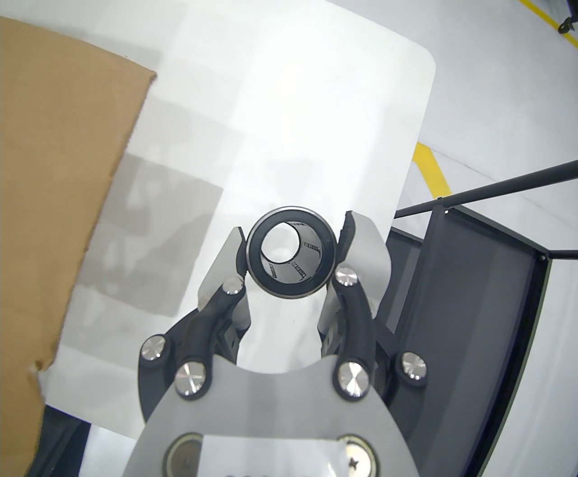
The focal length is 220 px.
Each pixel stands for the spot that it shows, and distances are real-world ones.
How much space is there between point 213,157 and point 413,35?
143.2cm

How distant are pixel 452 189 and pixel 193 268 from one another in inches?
46.12

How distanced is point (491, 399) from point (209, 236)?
2.608ft

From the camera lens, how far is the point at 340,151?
26.0 cm

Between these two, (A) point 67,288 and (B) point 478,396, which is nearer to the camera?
(A) point 67,288

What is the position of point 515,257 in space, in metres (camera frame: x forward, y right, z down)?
(0.523, 0.608, 0.076)

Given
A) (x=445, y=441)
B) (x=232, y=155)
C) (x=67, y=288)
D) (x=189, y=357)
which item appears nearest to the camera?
(x=189, y=357)

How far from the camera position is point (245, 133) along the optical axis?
24.9cm

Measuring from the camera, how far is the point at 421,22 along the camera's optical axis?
1048mm

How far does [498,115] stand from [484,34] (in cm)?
54.0

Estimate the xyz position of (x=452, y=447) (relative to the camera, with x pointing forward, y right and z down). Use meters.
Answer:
(0.470, 0.422, 0.553)

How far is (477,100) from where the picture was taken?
105.8cm

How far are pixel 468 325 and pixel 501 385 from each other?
0.208 metres

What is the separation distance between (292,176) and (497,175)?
136.3cm

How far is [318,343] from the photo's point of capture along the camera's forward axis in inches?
9.91

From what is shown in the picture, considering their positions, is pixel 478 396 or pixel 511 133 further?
pixel 511 133

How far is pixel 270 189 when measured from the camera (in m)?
0.250

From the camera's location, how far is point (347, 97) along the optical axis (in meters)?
0.266

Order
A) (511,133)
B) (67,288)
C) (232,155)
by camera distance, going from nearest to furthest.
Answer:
1. (67,288)
2. (232,155)
3. (511,133)

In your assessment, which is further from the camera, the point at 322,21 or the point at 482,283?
the point at 482,283

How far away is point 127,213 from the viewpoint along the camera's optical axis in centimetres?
23.3

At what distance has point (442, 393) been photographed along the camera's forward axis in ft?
1.561

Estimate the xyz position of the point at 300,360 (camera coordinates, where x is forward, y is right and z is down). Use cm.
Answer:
(24.9, 1.8, 15.5)
